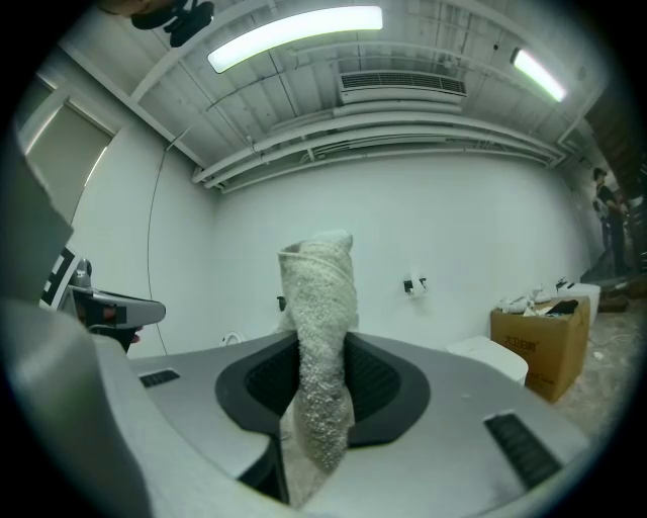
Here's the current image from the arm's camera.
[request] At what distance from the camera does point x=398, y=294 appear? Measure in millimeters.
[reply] 1301 mm
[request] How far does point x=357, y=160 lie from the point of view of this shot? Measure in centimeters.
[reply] 169.6 cm
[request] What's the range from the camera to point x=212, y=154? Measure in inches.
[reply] 66.3 in
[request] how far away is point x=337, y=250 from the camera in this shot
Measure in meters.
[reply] 0.110 m
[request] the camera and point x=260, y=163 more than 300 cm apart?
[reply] no
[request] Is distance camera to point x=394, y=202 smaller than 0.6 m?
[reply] no
